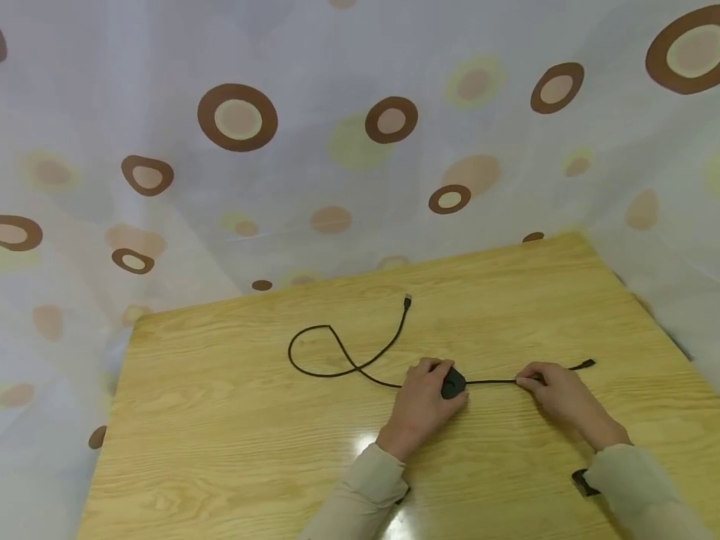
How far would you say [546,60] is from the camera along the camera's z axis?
503 millimetres

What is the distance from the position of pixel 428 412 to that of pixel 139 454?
19.59 inches

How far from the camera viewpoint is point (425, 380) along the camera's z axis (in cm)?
54.5

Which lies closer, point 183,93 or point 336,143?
point 183,93

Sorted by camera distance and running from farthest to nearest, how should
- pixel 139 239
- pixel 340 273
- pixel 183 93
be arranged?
pixel 340 273, pixel 139 239, pixel 183 93

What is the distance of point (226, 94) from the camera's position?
454 mm

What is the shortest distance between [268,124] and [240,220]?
0.20 meters

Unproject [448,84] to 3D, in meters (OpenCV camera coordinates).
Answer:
(0.115, -0.270, 0.497)

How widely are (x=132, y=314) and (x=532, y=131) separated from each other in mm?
850

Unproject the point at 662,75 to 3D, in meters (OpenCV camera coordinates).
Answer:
(0.385, -0.275, 0.505)

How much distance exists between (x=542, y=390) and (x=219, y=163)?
1.920 ft

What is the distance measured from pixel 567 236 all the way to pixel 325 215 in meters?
0.51

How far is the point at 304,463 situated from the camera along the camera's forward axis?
22.37 inches

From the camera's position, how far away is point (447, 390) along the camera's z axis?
1.910ft

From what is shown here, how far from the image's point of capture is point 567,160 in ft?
2.07

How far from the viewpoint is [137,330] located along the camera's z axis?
78.2 cm

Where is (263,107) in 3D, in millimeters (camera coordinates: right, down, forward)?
(-126, -234, 477)

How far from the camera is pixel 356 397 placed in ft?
2.06

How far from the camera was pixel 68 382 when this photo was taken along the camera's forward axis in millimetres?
604

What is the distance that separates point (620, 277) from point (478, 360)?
1.066 feet

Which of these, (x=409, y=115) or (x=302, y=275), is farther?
(x=302, y=275)

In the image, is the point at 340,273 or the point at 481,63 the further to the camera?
the point at 340,273

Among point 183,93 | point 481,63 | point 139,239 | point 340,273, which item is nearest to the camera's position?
point 183,93
